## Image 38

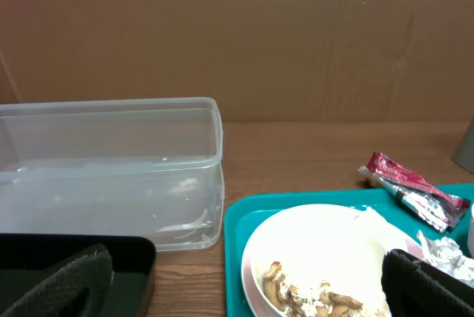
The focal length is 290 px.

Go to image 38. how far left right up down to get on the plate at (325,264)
3.0 in right, 5.5 in down

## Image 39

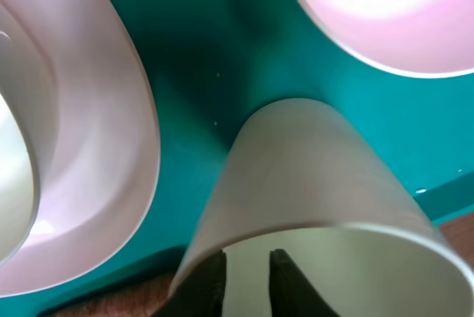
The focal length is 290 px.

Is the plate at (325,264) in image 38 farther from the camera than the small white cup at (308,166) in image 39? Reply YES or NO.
YES

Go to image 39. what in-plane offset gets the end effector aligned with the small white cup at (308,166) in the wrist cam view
0.7 in right, 1.4 in up

